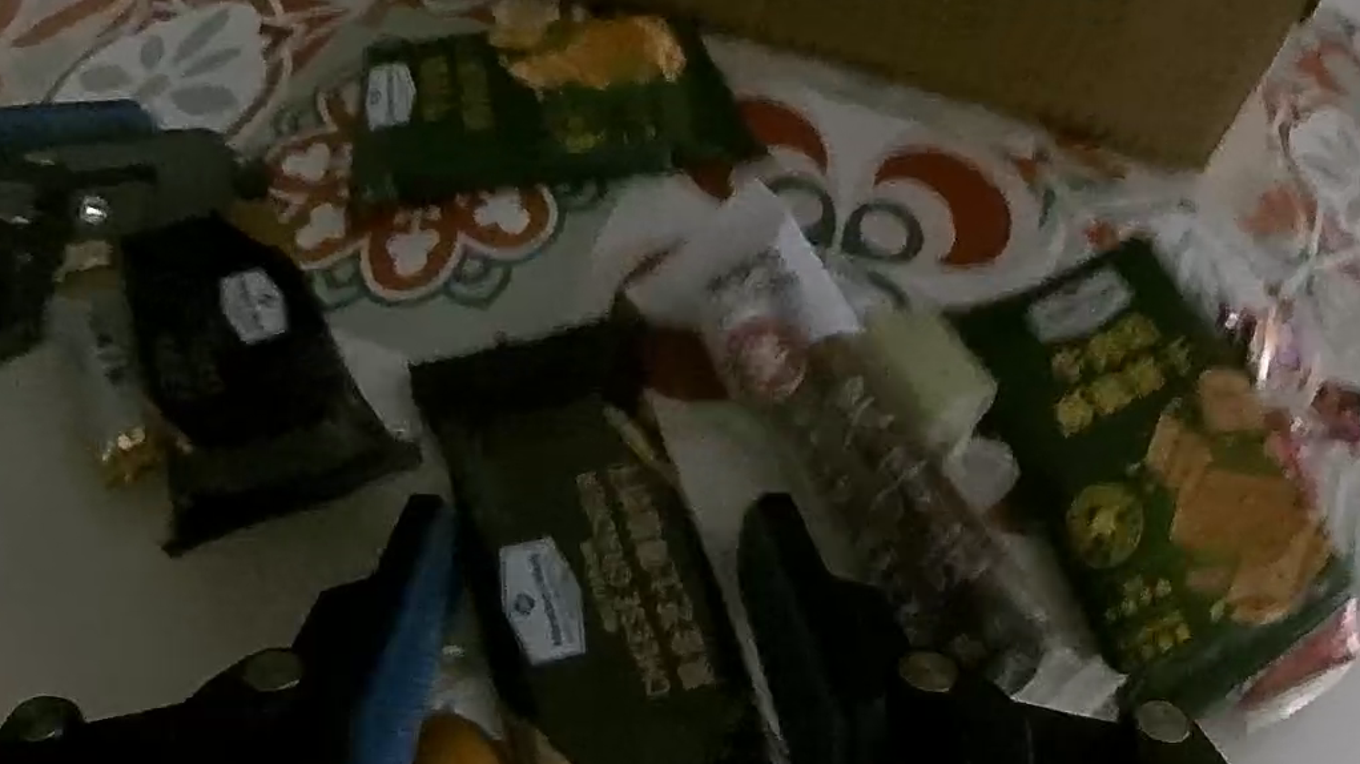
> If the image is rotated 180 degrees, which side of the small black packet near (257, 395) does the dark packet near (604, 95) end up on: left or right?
Left.
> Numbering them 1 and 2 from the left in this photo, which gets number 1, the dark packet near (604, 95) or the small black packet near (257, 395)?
The small black packet.
